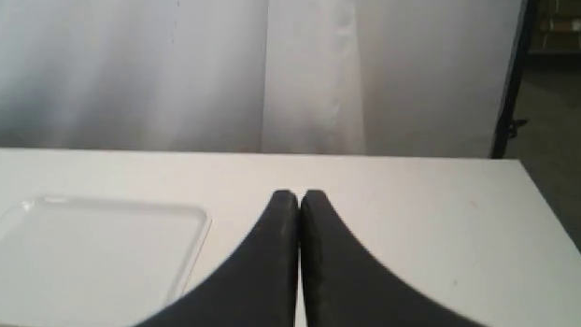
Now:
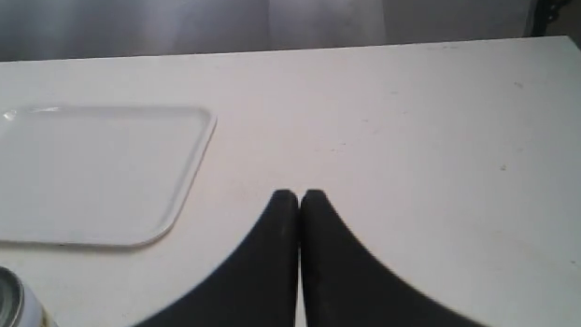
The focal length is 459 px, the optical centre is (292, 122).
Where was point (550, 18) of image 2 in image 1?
[510, 135]
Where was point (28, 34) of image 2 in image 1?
[42, 121]
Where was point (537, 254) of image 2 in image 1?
out of view
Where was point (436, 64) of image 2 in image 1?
[406, 179]
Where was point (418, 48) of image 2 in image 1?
[391, 161]
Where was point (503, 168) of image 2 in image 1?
[457, 283]
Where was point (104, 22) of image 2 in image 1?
[114, 116]
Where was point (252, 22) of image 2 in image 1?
[248, 124]
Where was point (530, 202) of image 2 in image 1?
[478, 317]
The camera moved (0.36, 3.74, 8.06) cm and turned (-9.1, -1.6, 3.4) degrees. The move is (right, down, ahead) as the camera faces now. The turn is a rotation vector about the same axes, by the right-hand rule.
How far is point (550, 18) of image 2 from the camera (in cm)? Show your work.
Match in image 1: (510, 135)
Lens distortion: small
With the camera's turn undone = (510, 135) rotated by (9.1, 1.6, -3.4) degrees = (527, 48)
Shift in y = 48 - 18 = 30 px
Pixels from centre = 48 - 122 = -74 px
Depth = (focal length * move down - pixels from centre * move ahead) / shift = (459 * 3.74 - (-74) * 8.06) / 30 = (1716.66 - (-596.44)) / 30 = 2313.1 / 30 = 77.1 cm
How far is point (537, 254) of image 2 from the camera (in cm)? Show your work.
Match in image 1: out of view, so can't triangulate
Depth by eye ≈ 34.5 cm
